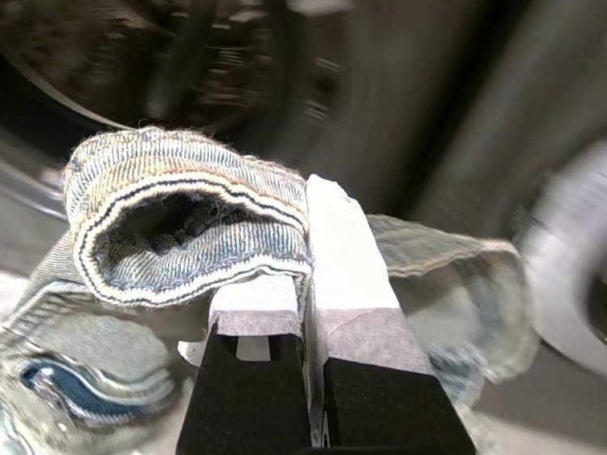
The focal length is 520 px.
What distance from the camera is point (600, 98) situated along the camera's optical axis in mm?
411

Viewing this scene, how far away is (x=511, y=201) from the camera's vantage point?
0.520m

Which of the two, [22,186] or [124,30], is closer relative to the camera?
[22,186]

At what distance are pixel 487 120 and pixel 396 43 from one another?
105mm

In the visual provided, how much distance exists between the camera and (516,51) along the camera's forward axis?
1.330 ft

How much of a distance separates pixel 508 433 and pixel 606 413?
7.09 inches

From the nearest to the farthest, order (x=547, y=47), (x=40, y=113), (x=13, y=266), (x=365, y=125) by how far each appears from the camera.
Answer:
(x=547, y=47) < (x=365, y=125) < (x=40, y=113) < (x=13, y=266)

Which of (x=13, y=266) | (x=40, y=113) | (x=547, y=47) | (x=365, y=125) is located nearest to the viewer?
(x=547, y=47)

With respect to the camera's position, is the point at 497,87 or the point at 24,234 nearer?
the point at 497,87

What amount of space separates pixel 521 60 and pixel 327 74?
173mm

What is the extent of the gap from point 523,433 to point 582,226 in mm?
605

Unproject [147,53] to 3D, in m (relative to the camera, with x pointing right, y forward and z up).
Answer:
(-0.306, 0.976, 0.341)

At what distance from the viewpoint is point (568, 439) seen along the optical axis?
3.178 ft

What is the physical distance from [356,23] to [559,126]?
187mm

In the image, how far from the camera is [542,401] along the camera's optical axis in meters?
0.849

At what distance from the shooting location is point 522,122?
0.449m

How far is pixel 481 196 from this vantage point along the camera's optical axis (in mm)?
529

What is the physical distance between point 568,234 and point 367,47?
0.862 feet

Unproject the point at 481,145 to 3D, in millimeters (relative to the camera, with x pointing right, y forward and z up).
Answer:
(158, 482, 75)

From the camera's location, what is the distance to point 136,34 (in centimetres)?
98.7

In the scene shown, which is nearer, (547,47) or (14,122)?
(547,47)

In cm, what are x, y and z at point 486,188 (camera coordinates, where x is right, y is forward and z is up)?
(17.5, 51.9, 3.8)

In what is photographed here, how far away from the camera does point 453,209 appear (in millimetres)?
559
